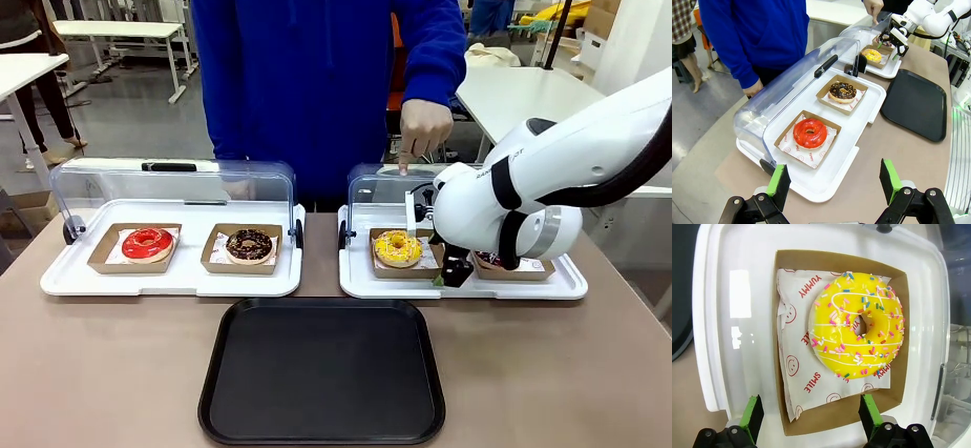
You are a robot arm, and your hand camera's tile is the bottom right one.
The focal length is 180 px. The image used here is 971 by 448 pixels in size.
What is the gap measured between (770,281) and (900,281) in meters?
0.128

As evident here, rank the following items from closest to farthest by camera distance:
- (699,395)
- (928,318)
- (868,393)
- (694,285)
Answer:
(694,285) → (699,395) → (868,393) → (928,318)

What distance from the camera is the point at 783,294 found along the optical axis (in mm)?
143

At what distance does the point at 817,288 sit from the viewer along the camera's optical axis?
0.520ft

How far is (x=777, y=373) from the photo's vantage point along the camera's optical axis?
13.6cm

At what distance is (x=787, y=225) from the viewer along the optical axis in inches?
5.52

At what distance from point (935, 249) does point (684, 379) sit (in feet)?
1.114

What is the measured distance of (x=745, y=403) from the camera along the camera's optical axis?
14.4cm

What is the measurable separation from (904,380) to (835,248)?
153mm

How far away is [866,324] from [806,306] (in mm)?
58

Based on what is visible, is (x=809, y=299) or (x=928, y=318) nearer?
(x=809, y=299)

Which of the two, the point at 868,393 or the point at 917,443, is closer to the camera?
the point at 917,443

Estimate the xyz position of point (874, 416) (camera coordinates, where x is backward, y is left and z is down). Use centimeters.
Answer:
(-10.3, -3.4, 5.0)

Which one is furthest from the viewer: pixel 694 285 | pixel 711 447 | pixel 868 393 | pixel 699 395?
pixel 868 393

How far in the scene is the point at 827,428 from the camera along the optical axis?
144mm

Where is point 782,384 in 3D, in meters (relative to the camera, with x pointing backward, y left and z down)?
(-0.141, 0.032, 0.039)

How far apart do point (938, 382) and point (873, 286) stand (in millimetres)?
201

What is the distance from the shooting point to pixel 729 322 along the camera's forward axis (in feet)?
0.434

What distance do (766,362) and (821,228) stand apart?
133mm

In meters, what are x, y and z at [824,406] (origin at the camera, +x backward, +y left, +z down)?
(-0.166, -0.003, 0.068)

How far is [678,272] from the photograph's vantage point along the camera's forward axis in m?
0.116

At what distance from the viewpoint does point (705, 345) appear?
0.365 feet

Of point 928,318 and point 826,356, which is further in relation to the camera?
point 928,318
